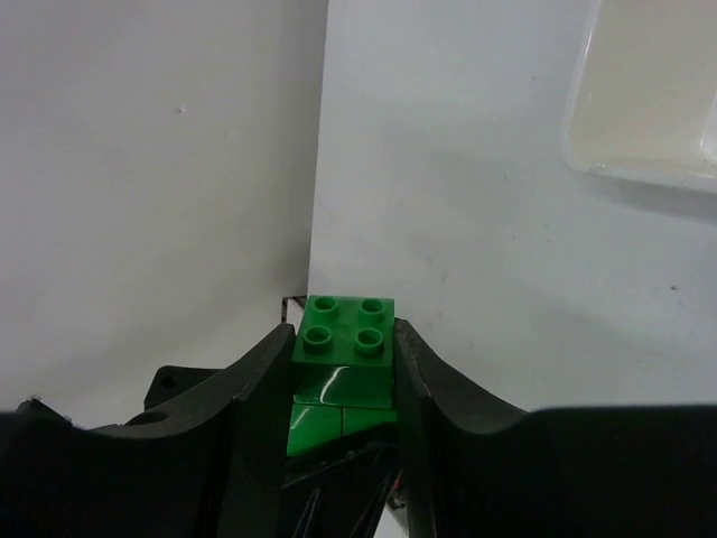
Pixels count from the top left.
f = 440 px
What's the depth to point [441, 146] (centimeters)? Number only. 38.3
From where the camera stands, is point [438, 497] or point [253, 463] closer? point [438, 497]
Estimate how far from the lens point [552, 100] is. (Unit: centimeters) Number only. 28.8
What's the camera depth reading for point [372, 38] (centimeters)? Number only. 46.2
point [264, 478] further than 20 cm from cam No.
